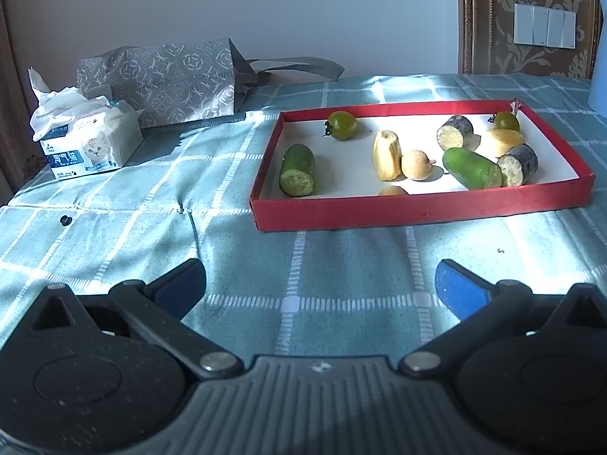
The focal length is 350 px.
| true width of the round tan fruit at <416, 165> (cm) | 3.0 |
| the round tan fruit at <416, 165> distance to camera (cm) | 31.6 |
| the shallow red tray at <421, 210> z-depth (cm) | 26.7 |
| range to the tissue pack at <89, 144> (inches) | 15.2 |
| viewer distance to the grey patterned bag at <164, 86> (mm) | 489 |
